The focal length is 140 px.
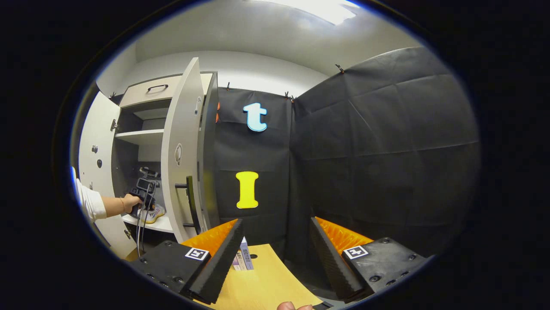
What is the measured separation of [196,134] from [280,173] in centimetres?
78.9

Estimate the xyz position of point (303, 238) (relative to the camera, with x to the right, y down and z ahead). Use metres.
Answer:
(0.208, 0.685, 0.873)

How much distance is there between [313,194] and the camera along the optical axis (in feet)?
2.786

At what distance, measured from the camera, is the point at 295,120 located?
1133mm

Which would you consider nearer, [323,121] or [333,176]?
[333,176]

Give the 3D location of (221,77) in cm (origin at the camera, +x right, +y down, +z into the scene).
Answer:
(-55.5, -94.0, 111.2)

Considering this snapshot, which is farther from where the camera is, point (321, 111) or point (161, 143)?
point (321, 111)

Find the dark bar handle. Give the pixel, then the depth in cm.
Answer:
(190, 202), 21.1 cm

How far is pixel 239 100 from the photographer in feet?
3.418

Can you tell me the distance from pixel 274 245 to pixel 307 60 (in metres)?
2.639

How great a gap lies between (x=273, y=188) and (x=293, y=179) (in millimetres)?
177

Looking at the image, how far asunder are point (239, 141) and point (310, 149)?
517 millimetres

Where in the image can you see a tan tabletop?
(262, 280)

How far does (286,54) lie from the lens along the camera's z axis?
4.725 feet

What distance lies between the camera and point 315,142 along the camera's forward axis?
35.11 inches

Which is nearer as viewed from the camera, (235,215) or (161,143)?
(161,143)

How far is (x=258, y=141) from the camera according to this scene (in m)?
1.059

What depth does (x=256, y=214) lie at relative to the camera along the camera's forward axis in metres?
0.991

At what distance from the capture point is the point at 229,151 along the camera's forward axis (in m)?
0.965
